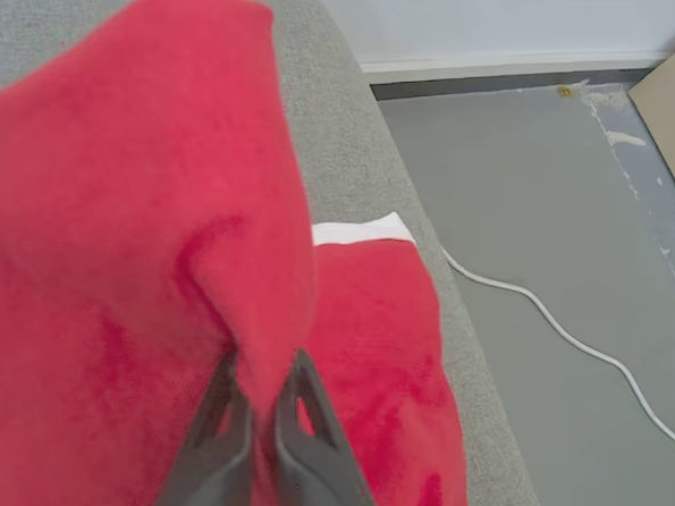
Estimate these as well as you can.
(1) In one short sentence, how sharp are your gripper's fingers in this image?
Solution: The gripper's fingers look blurry and out of focus.
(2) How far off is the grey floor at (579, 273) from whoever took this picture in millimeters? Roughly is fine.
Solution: The depth is 800 millimeters.
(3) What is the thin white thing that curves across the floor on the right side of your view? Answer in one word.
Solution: Cable
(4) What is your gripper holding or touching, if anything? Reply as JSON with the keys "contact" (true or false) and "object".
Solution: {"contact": true, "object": "red fabric"}
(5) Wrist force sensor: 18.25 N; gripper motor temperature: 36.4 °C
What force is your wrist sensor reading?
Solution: 18.25 N
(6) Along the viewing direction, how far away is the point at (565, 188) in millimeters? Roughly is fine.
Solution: Close to 889 millimeters.
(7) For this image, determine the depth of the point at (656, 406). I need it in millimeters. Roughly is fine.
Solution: Around 729 millimeters.
